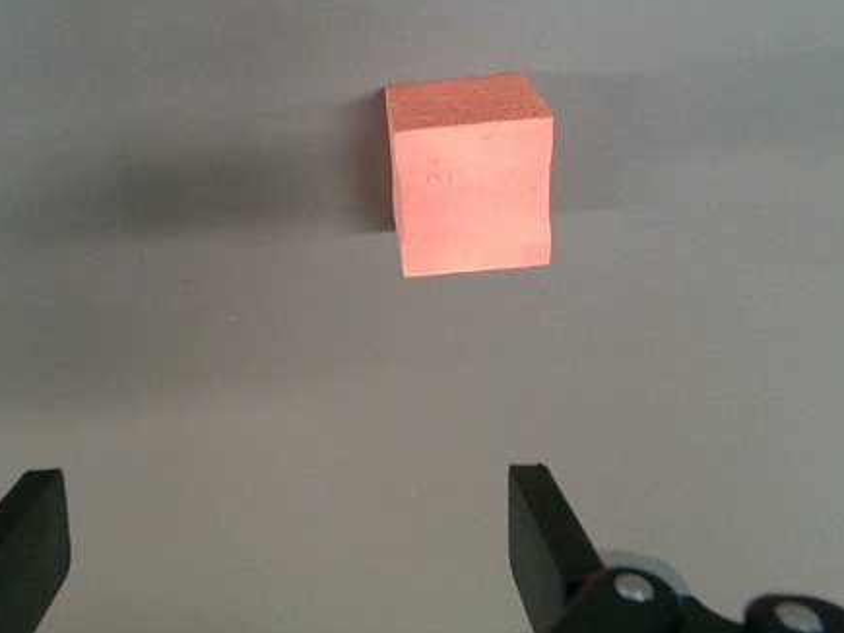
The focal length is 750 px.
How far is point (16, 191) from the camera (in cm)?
36.0
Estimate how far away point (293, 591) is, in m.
0.478
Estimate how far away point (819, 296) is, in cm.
37.8
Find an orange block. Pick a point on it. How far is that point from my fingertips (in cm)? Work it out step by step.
Where the fingertips would meet: pixel (289, 478), depth ≈ 16.4 cm
Orange block: pixel (470, 138), depth ≈ 28.5 cm
Forward = object depth − fingertip depth = 28.5 − 16.4 = 12.1 cm
Right of the fingertips ≈ 6.1 cm
Down from the fingertips ≈ -8.5 cm
Total distance = √(forward² + right² + down²) = √(12.1² + 6.1² + (-8.5)²) = 16.0 cm
